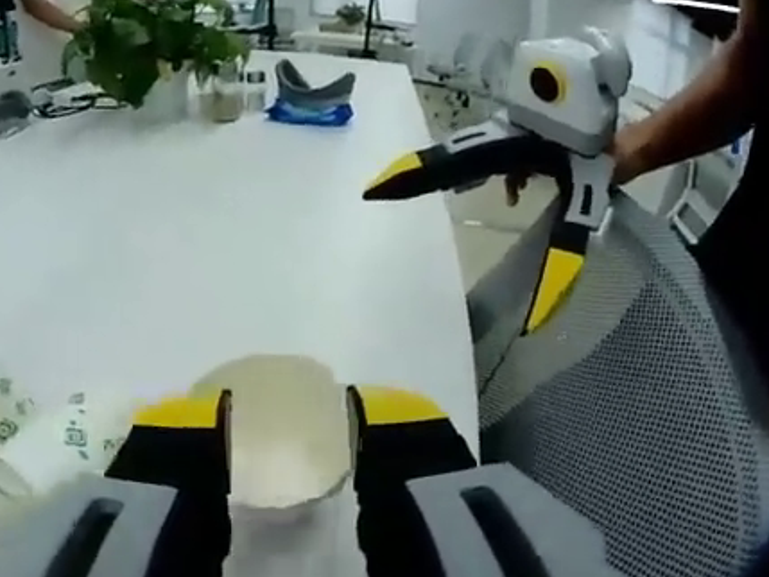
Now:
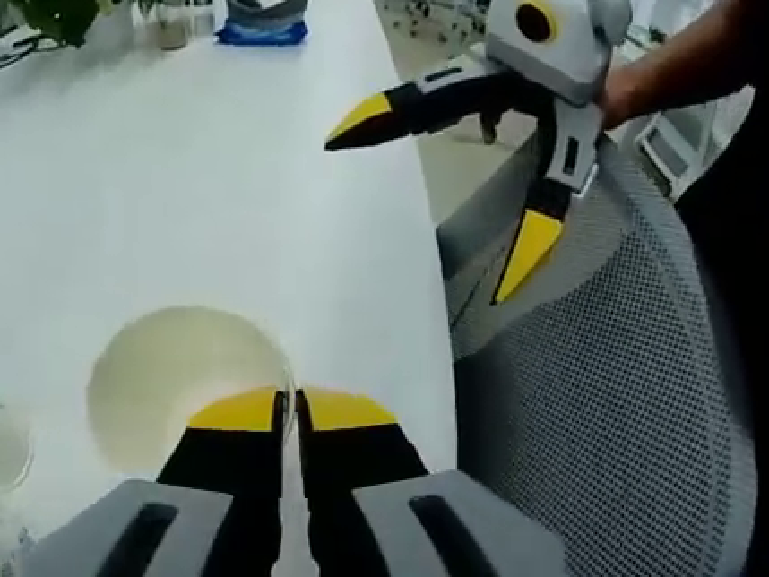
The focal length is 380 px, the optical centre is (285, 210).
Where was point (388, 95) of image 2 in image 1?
[419, 155]
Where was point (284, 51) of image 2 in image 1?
[329, 131]
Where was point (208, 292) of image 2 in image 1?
[247, 336]
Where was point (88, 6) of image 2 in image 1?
[150, 69]
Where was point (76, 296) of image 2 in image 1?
[117, 325]
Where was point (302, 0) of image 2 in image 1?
[348, 84]
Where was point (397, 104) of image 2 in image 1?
[427, 162]
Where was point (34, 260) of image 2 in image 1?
[79, 289]
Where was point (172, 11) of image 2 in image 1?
[227, 86]
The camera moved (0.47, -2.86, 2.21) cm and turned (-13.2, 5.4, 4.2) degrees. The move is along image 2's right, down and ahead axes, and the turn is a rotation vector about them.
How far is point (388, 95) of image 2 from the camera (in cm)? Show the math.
In image 1: (419, 155)
Lens distortion: too large to triangulate
Depth ≈ 22.9 cm
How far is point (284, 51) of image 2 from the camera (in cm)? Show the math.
In image 1: (329, 131)
Lens distortion: too large to triangulate
Depth ≈ 66.8 cm
